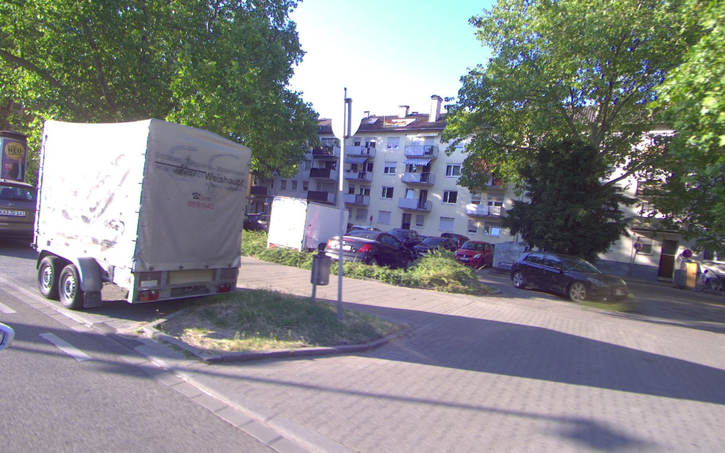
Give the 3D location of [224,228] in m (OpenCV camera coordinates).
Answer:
(-2.04, -0.11, 5.45)

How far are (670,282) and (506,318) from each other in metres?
31.5

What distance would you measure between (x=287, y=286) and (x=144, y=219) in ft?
13.3

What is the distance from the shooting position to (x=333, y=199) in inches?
1832

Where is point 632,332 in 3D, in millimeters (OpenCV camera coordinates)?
(5557, 1916, 7709)

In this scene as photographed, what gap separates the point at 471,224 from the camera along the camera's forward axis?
38.1m

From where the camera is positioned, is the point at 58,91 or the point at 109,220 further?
the point at 58,91

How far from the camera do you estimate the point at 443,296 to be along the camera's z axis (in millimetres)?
9203

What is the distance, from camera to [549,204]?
67.0ft

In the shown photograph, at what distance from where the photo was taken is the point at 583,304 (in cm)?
1193

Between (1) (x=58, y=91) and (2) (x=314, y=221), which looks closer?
(2) (x=314, y=221)

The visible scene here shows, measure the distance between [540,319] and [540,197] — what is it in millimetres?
16008

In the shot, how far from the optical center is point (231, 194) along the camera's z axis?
550 cm

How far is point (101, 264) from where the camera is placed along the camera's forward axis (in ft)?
16.2

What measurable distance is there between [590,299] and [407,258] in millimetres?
5798

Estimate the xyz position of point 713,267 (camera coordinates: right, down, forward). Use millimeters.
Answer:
(26720, 2265, 28483)

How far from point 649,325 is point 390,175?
35475 mm

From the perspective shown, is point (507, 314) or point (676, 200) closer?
point (507, 314)

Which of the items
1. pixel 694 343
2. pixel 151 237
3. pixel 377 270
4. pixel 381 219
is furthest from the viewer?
pixel 381 219

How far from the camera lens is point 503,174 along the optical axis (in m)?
29.4

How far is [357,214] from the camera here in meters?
45.1

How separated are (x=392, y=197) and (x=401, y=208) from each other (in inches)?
297

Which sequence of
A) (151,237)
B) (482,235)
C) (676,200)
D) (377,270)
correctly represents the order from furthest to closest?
1. (482,235)
2. (676,200)
3. (377,270)
4. (151,237)
